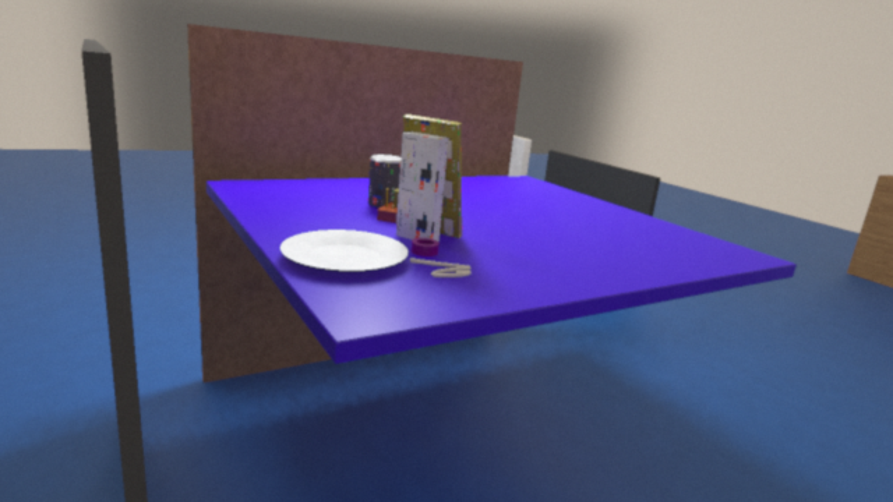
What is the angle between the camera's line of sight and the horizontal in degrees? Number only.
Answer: 18
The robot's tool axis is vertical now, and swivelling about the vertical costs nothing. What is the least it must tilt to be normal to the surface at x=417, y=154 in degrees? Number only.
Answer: 90
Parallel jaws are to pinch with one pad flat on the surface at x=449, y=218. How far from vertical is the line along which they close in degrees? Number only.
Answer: 77
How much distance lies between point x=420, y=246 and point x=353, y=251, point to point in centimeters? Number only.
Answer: 11.3
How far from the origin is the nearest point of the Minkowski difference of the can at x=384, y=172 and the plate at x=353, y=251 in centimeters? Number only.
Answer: 23.9
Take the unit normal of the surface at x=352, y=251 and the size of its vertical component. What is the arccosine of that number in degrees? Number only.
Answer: 1
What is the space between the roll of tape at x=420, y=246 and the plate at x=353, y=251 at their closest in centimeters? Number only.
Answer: 2.0
